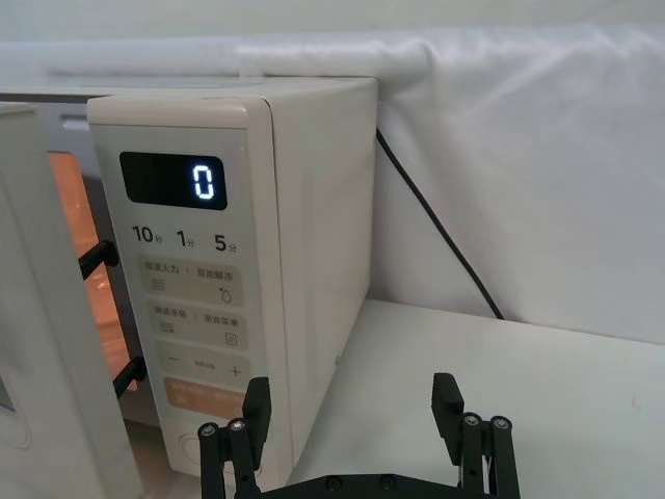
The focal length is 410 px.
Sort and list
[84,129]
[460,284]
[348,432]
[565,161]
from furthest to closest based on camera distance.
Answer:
[460,284], [565,161], [348,432], [84,129]

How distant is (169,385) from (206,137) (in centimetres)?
15.0

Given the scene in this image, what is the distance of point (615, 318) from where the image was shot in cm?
42.8

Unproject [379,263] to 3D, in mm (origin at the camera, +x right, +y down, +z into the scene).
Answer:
(54, 9, 500)

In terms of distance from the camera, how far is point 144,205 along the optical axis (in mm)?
191

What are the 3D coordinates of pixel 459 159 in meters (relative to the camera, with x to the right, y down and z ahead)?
(0.125, -0.097, 0.411)

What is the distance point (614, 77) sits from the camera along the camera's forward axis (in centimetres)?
33.7

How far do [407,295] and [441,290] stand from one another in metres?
0.042

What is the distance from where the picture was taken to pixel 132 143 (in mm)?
179

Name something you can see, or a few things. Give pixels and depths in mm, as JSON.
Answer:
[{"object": "button", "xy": [187, 448], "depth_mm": 261}, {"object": "orange-red key", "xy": [208, 395], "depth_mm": 234}]

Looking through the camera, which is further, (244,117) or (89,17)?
(89,17)

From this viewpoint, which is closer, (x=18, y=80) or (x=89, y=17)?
(x=18, y=80)

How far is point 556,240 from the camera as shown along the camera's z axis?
0.413 metres

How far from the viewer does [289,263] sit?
0.216 meters

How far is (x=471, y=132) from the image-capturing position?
15.51 inches

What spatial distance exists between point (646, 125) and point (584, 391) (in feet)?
0.779

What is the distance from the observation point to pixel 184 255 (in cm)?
19.7

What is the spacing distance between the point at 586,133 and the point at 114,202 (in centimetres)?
37.8
